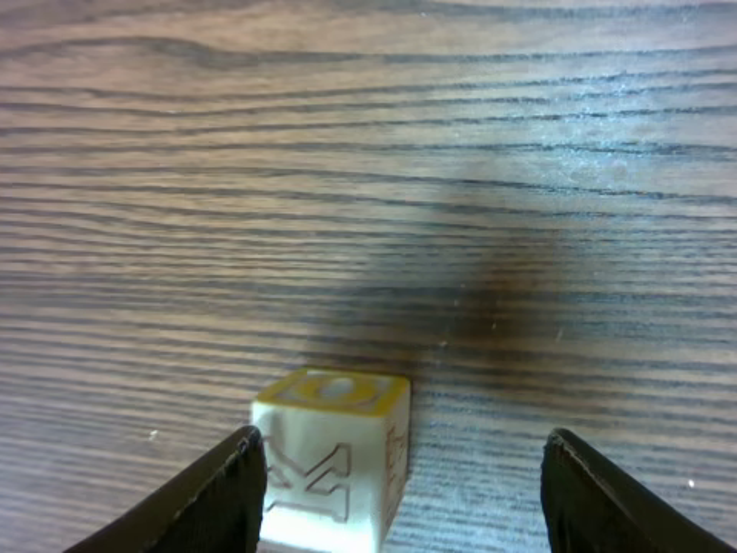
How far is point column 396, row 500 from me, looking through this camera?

About 117 mm.

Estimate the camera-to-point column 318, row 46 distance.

Looks like 128 mm.

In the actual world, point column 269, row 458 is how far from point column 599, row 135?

Roughly 103 mm.

